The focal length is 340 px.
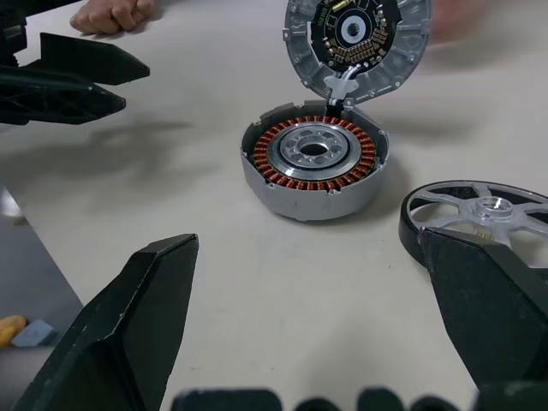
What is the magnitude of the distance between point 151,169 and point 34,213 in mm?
83

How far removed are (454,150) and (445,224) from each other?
0.266 feet

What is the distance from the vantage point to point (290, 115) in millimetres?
242

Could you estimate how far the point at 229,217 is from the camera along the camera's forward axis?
8.32 inches

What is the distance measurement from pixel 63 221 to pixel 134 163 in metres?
0.065

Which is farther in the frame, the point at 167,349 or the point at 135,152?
the point at 135,152

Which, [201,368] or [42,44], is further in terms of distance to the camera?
[42,44]

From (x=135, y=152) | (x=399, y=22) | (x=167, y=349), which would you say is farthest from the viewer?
(x=135, y=152)

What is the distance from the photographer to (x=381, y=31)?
20.7 cm

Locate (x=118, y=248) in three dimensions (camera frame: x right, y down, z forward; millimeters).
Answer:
(-90, 27, 202)

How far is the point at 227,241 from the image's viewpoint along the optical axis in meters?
0.200

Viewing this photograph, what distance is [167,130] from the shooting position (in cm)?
28.4

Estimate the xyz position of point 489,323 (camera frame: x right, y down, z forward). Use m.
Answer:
(0.047, 0.026, 0.071)

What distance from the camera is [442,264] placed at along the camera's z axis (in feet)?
0.298

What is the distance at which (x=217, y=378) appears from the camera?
0.148 meters

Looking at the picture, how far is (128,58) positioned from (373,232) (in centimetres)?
21.5

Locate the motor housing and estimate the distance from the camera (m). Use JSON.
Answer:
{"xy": [313, 167], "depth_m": 0.201}

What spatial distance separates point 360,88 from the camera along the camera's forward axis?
0.225m
